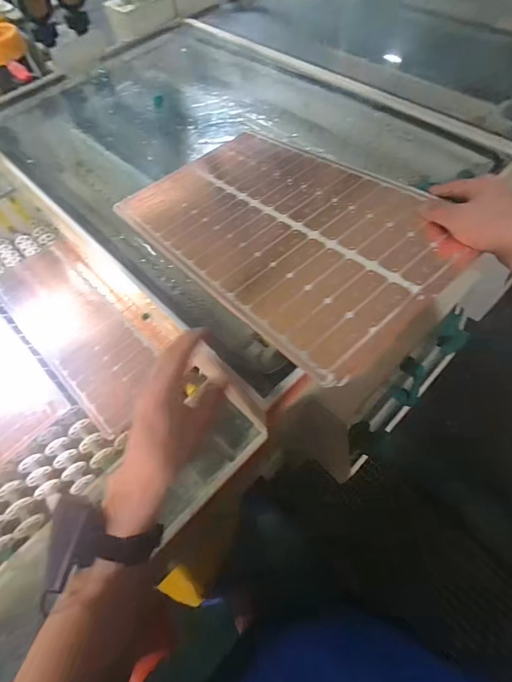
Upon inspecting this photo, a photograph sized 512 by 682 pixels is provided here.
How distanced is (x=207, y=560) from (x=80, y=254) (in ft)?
2.591

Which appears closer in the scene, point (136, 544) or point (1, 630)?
point (136, 544)

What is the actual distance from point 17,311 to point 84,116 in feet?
1.586

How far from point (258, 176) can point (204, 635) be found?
1.219 metres

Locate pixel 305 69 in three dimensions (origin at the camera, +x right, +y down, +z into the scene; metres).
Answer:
(0.111, -0.608, 0.765)

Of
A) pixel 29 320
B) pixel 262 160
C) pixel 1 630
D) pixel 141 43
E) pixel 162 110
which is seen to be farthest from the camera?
pixel 141 43

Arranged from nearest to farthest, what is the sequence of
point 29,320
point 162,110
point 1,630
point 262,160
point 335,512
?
point 1,630 → point 262,160 → point 29,320 → point 162,110 → point 335,512

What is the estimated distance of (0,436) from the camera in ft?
1.877

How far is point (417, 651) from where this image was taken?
113.4 cm

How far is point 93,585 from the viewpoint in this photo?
0.313 meters

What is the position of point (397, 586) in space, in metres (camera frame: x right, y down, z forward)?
(0.496, 0.858, 1.253)

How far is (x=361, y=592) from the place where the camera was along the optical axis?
1.256 m

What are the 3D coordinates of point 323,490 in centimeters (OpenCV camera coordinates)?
(25.7, 56.4, 134.2)

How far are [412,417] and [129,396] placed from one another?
127.9 centimetres

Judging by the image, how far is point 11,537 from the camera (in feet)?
1.709

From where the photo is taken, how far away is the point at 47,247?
80.2cm

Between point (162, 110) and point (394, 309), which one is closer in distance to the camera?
point (394, 309)

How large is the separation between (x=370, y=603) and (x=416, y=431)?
0.648m

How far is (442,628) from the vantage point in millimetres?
1165

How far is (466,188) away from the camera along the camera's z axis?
0.423m

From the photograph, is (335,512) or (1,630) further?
(335,512)

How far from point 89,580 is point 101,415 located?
12.04 inches

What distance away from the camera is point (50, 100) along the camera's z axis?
79.4 centimetres
